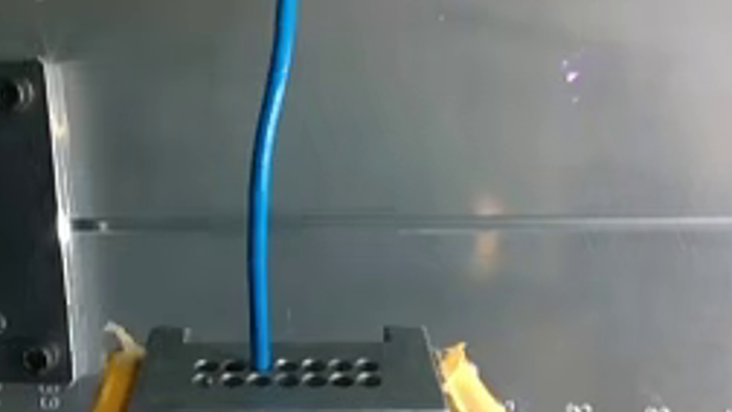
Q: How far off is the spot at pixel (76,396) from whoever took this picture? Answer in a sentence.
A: The spot at pixel (76,396) has a depth from the camera of 10.5 in.
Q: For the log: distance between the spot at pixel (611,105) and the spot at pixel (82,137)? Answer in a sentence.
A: The Euclidean distance from the spot at pixel (611,105) to the spot at pixel (82,137) measures 5.8 in.
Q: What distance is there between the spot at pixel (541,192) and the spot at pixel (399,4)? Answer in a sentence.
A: In the real scene, the spot at pixel (541,192) and the spot at pixel (399,4) are separated by 2.5 in, point to point.
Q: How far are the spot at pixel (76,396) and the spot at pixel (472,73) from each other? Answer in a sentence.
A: The spot at pixel (76,396) and the spot at pixel (472,73) are 6.1 in apart.
